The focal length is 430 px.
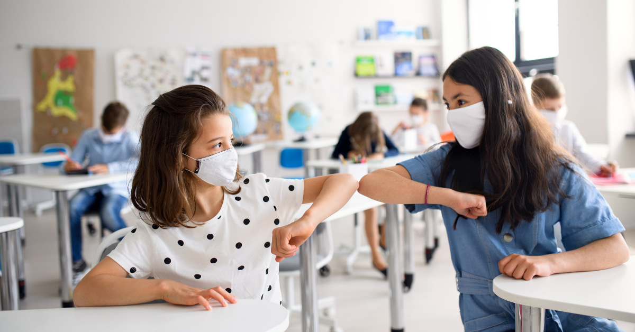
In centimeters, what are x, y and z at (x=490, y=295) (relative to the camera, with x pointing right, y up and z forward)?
(43, -32, 105)

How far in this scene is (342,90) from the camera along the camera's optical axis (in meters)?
5.69

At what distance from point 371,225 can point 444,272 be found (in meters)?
0.58

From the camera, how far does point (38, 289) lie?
273cm

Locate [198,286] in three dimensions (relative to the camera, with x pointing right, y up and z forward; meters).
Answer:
(-0.28, -0.28, 0.99)

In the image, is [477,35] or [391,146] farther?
[477,35]

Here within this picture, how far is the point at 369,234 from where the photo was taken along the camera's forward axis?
282 cm

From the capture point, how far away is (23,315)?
80 cm

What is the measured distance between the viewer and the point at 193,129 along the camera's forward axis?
39.6 inches

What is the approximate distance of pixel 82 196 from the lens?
111 inches

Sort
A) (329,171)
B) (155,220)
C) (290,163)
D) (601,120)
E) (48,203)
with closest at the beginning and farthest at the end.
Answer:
1. (155,220)
2. (329,171)
3. (601,120)
4. (290,163)
5. (48,203)

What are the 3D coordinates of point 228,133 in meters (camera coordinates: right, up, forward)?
(-0.22, 0.08, 1.06)

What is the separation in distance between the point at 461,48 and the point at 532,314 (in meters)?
5.41

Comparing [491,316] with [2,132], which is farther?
[2,132]

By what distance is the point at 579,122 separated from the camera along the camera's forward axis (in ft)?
11.7

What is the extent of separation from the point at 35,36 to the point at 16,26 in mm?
253

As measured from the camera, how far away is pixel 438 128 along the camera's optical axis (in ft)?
19.0

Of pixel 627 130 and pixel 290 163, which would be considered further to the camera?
pixel 290 163

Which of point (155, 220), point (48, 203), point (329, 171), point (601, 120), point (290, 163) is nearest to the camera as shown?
point (155, 220)

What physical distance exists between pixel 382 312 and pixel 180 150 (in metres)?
1.66

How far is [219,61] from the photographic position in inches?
220

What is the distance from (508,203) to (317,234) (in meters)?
0.72

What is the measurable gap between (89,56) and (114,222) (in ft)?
11.8
